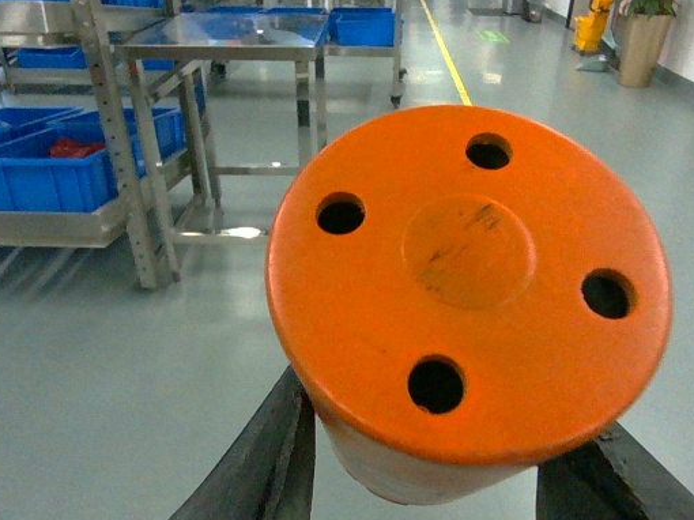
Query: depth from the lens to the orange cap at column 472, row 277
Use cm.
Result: 6.2 centimeters
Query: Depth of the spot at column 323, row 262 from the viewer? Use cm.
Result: 6.5 centimeters
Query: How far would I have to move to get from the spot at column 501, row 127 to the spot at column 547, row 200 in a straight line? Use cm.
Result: 1.2 centimeters
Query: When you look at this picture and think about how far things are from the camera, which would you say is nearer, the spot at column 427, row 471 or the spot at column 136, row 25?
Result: the spot at column 427, row 471
